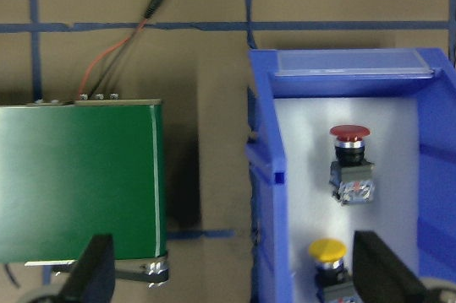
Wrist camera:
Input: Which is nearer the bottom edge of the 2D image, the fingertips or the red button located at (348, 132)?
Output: The fingertips.
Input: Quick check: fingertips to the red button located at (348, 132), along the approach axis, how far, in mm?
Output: 238 mm.
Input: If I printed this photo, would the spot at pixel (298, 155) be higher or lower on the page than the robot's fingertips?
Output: Higher.
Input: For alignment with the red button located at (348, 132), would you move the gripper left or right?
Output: Right.
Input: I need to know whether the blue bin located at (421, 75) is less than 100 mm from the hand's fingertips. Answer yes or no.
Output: No.
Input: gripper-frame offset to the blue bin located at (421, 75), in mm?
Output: 203 mm right, 57 mm up, 235 mm forward.
